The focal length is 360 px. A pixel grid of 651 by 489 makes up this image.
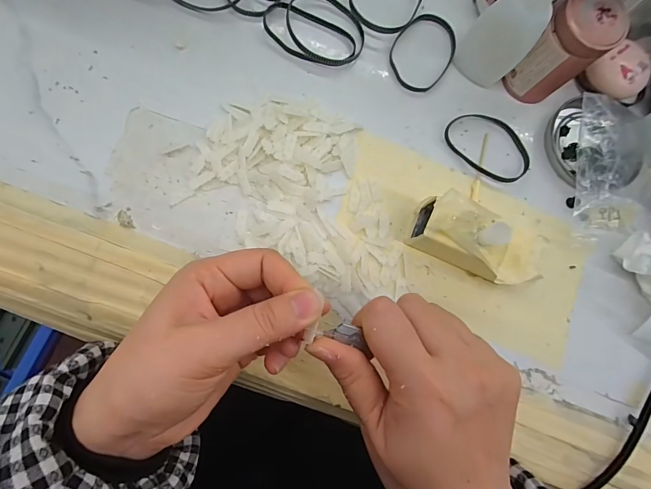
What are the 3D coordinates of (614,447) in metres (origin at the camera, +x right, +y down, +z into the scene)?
(0.204, 0.145, 0.263)

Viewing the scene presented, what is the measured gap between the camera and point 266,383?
233mm

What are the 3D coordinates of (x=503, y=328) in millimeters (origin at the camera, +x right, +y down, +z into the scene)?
(131, 63, 271)

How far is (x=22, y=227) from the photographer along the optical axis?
21.6 centimetres

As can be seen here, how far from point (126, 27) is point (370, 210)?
22.5 cm

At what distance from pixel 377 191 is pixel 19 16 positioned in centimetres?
28.7

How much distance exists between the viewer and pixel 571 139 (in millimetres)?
306

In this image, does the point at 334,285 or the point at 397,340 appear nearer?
the point at 397,340

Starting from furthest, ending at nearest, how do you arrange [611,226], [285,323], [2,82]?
[611,226]
[2,82]
[285,323]

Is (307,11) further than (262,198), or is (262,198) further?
(307,11)

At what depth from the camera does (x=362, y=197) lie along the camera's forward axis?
26.7 cm

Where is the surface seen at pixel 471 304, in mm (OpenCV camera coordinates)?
(107, 45, 271)

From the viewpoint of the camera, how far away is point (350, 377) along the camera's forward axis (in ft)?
0.56

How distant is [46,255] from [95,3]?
0.19 meters

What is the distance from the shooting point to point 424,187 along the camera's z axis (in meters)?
0.28

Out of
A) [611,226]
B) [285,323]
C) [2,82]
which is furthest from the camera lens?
[611,226]

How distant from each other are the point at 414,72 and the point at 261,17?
126 millimetres

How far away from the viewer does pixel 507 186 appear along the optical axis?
29.1 centimetres

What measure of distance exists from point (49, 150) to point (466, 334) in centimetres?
28.8

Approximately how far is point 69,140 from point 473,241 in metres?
0.28

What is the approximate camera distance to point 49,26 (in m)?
0.25

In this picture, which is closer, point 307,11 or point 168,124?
point 168,124

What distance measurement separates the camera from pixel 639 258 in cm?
27.4
